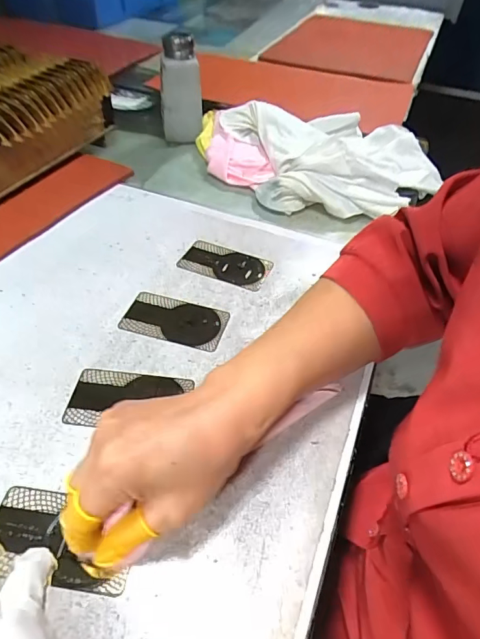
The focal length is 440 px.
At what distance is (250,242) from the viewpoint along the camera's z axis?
1.527 ft

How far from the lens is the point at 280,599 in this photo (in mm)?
238

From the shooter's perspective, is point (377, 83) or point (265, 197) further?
point (377, 83)

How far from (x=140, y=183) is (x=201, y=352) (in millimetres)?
284

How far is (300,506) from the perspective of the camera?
0.27 meters

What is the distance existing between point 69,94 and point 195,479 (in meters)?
0.49

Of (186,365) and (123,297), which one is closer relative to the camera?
(186,365)

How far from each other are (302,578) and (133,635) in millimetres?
92

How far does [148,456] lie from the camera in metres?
0.22

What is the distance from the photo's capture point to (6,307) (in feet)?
1.26

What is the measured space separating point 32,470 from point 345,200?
0.41 meters

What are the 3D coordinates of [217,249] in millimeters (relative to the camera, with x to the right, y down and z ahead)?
(-23, -73, 461)

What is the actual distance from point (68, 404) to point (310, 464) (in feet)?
0.57

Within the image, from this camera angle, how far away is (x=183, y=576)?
245mm

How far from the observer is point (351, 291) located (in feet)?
0.97

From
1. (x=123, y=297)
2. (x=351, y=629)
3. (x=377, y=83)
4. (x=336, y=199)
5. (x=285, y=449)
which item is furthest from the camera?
(x=377, y=83)

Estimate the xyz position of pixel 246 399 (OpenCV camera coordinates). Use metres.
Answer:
(0.003, 0.045, 0.249)

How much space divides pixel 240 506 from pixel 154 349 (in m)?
0.14

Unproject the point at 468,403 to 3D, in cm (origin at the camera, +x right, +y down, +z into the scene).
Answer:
(9.8, 3.6, 19.0)

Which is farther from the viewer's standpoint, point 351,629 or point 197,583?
point 351,629

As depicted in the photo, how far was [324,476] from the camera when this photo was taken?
0.949 feet

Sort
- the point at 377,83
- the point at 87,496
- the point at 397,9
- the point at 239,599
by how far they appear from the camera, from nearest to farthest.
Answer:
the point at 87,496
the point at 239,599
the point at 377,83
the point at 397,9

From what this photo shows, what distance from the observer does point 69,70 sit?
1.703 feet
